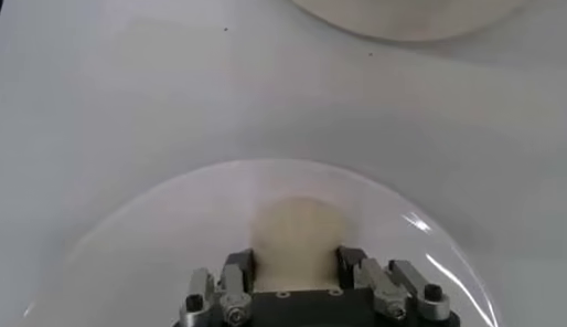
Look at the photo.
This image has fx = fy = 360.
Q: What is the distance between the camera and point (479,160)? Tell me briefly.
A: Point (479,160) has a depth from the camera of 27.9 cm.
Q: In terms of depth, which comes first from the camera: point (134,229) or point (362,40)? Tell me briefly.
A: The nearer to the camera, of point (134,229) and point (362,40), is point (134,229).
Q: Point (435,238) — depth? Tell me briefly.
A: The estimated depth of point (435,238) from the camera is 25.7 cm.
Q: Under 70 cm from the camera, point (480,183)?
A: yes
